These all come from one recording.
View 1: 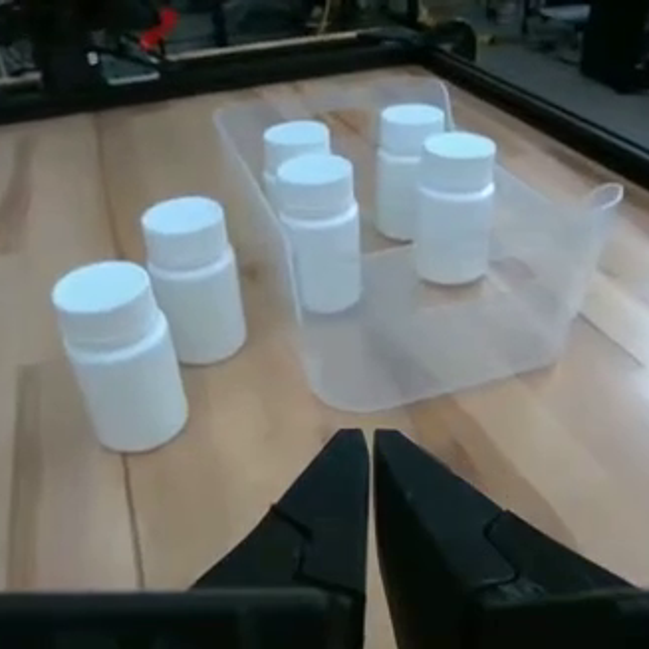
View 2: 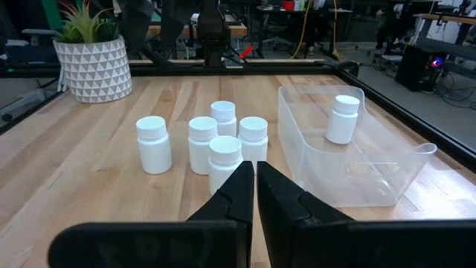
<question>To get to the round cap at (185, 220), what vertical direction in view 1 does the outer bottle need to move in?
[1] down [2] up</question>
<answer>2</answer>
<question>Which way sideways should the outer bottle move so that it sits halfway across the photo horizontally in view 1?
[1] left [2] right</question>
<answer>2</answer>
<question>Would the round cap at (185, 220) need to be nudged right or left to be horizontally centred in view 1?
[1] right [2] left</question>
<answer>1</answer>
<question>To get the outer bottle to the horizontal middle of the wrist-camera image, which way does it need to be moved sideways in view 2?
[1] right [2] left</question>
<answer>1</answer>
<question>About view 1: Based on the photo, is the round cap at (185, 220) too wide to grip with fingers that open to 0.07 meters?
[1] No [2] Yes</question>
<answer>1</answer>
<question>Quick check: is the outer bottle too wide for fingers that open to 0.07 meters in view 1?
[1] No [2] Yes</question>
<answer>1</answer>
